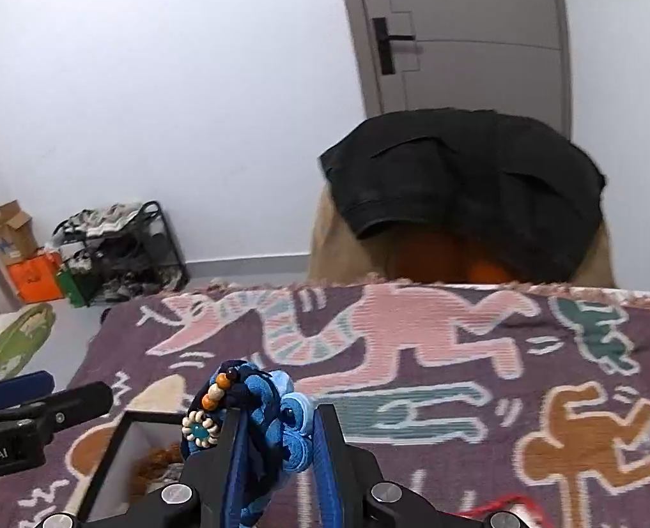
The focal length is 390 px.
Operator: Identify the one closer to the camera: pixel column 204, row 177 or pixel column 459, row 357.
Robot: Pixel column 459, row 357.
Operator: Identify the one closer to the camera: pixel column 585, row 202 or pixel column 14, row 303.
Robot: Pixel column 585, row 202.
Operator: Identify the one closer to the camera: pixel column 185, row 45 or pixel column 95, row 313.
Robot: Pixel column 185, row 45.
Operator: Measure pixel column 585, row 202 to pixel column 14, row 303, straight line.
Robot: Around 3.04 m, point to point.
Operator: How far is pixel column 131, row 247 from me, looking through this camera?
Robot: I'd estimate 1.77 m.
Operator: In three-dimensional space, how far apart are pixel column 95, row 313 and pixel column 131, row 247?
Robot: Roughly 0.49 m in a straight line.
